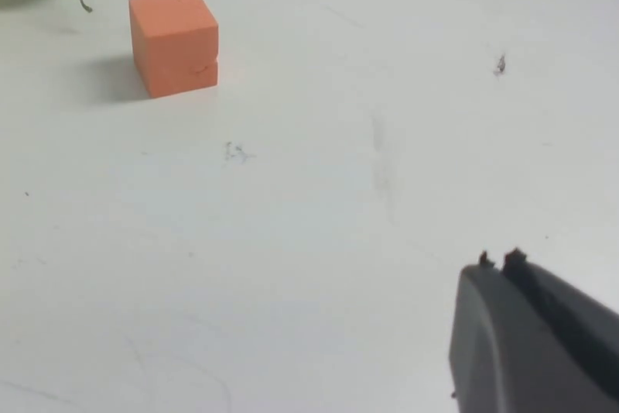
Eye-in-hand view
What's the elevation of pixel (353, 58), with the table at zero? Roughly 0.0 cm.
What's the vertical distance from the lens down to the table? Roughly 21.1 cm.
